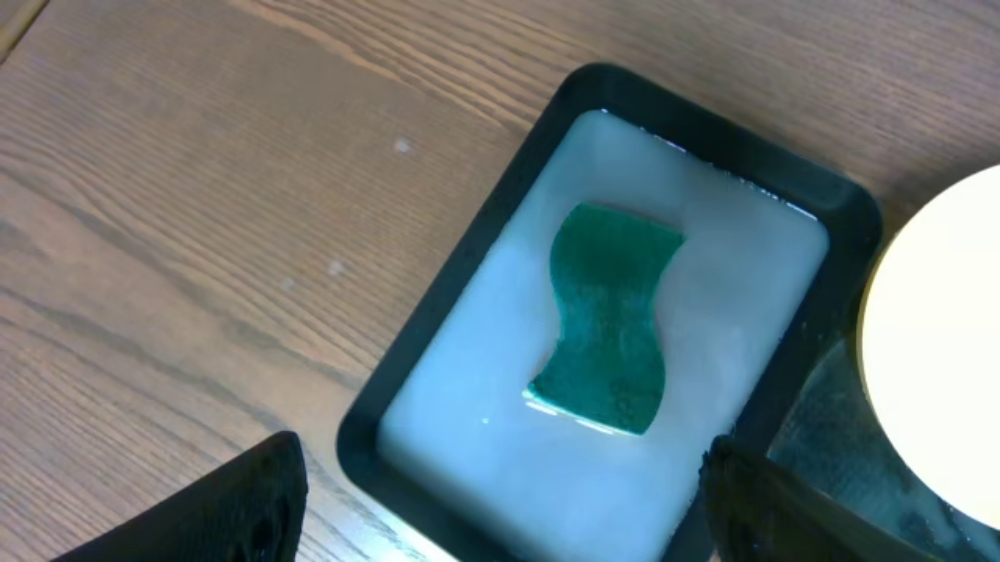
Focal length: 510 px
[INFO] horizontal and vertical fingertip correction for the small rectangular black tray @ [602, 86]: right: 2 in and up: 2 in
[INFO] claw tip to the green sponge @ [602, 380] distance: 7 in
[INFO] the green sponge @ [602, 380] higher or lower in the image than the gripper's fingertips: higher
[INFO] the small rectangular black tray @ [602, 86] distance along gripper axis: 10 in
